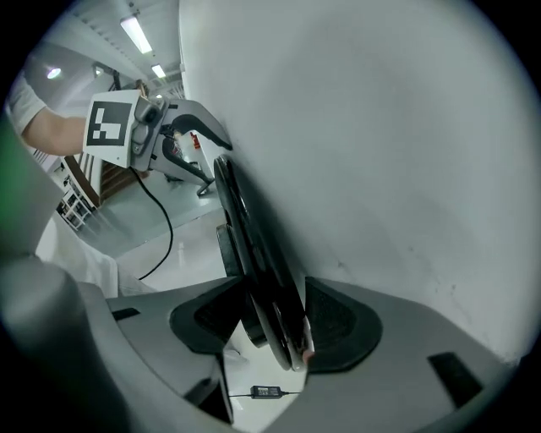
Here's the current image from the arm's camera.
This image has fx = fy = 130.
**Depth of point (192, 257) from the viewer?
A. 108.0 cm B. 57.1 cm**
A

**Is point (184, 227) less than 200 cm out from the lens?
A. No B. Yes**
B

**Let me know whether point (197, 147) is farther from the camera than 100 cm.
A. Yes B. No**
A

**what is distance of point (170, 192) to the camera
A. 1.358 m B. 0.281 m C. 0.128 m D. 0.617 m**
A

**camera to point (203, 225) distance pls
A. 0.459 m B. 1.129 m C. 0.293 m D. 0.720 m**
B

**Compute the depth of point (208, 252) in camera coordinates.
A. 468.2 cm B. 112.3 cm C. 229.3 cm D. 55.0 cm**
B

